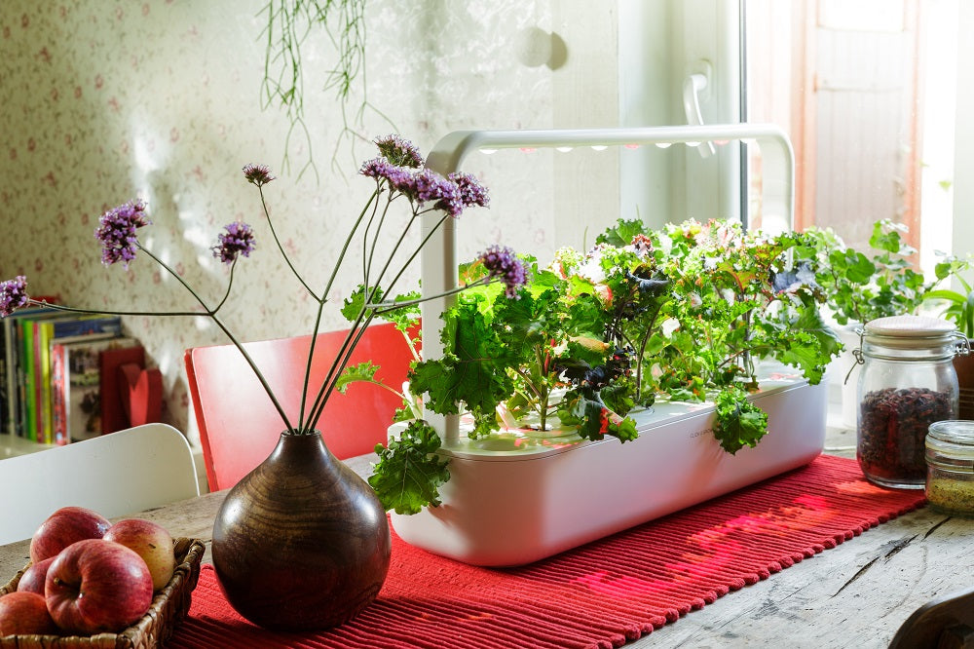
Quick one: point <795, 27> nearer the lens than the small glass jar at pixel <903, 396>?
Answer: no
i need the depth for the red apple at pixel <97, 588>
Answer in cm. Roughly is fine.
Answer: approximately 113 cm
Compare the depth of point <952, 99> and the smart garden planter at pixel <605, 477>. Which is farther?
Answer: point <952, 99>
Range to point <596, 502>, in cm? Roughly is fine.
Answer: approximately 140 cm
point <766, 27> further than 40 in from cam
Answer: yes
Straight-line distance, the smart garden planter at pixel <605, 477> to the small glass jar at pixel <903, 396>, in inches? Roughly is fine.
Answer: approximately 15 in
